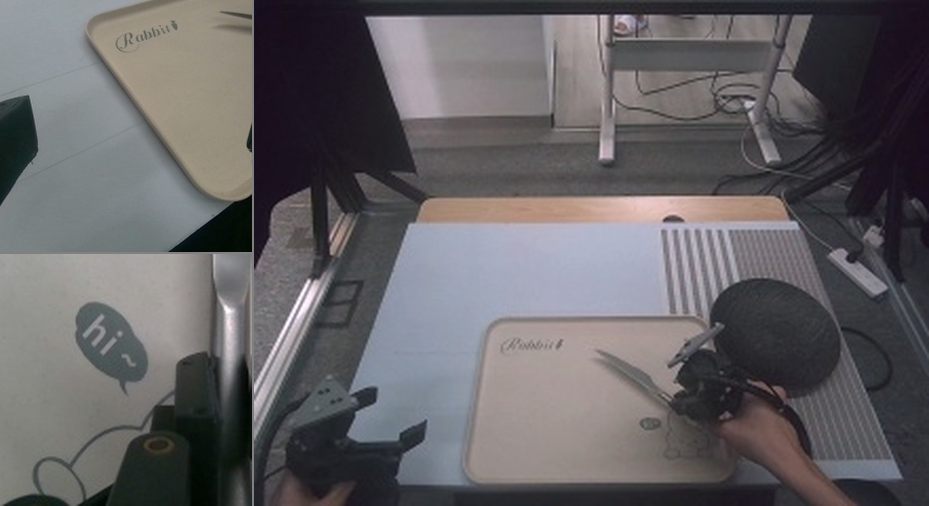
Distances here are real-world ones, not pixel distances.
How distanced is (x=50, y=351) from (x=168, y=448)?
0.08 meters

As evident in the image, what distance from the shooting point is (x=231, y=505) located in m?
0.09

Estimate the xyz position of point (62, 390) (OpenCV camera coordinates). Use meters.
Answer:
(-0.021, 0.003, 0.138)

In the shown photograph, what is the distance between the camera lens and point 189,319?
12.8 cm

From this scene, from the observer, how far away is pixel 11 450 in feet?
0.47

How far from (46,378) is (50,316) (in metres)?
0.02

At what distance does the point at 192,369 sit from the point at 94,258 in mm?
68

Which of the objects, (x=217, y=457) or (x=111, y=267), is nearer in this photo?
(x=217, y=457)

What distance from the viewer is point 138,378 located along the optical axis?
131mm

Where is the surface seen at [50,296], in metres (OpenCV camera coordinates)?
(-0.026, -0.029, 0.141)

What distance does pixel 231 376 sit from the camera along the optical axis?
0.299 feet

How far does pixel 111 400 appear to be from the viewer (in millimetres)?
133

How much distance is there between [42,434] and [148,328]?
0.05 meters

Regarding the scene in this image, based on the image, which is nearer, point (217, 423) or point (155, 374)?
point (217, 423)

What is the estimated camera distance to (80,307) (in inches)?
5.42

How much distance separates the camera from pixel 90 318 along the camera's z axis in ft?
0.45

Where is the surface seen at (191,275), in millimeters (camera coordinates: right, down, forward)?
(22, -36, 128)

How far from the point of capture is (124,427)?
0.13 meters

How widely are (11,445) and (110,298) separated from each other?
0.06 meters

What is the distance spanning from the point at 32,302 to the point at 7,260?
0.061 feet

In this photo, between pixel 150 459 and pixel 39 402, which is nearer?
pixel 150 459
